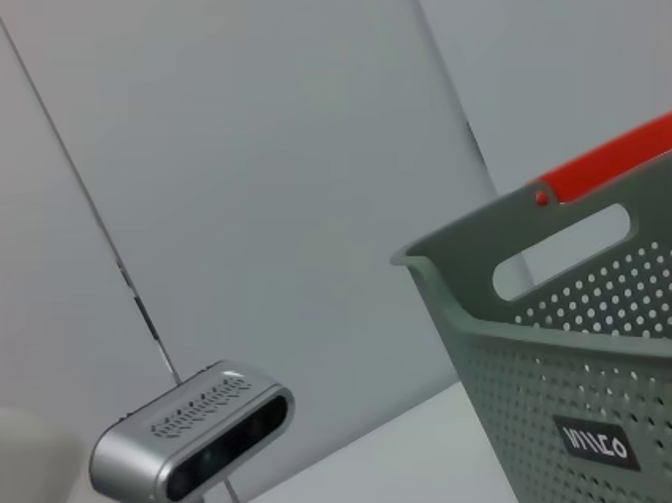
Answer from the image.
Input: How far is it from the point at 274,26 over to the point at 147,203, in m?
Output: 0.203 m
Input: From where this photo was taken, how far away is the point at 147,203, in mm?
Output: 871 mm
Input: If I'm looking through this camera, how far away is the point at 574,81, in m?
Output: 0.802 m
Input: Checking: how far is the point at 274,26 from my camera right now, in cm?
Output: 89.5 cm
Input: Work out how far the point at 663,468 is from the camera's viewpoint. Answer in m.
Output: 0.391 m
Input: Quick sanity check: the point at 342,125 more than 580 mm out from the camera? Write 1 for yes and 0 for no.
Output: 1
